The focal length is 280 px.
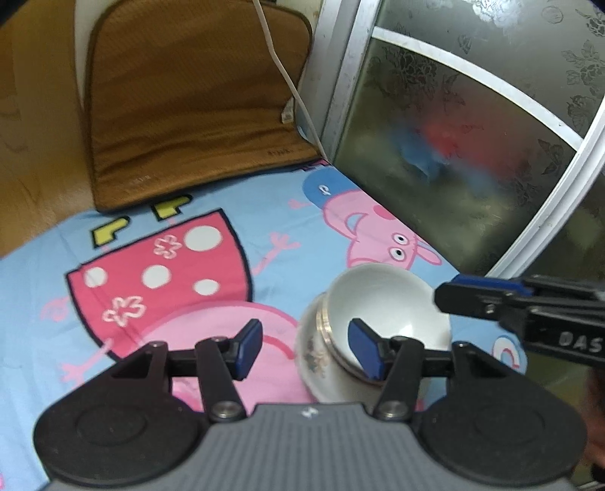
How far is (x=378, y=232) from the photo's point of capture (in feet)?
1.170

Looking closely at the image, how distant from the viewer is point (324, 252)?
311mm

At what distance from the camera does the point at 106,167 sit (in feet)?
1.019

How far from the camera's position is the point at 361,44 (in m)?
0.399

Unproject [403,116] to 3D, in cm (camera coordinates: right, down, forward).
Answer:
(16.7, -25.8, 43.8)

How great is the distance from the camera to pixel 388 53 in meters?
0.386

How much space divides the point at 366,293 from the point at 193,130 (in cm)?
36.5

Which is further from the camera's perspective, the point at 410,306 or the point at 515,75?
the point at 515,75

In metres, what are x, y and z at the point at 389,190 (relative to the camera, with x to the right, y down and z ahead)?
(0.162, -0.141, 0.546)

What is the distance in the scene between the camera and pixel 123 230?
11.03 inches

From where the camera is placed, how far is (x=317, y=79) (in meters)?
0.467

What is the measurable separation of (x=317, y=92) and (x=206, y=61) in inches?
9.70

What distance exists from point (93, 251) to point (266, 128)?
0.355 m

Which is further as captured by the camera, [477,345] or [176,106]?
[176,106]

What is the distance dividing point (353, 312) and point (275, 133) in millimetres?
399

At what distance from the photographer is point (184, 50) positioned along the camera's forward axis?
0.273m

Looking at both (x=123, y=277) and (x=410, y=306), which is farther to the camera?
(x=123, y=277)
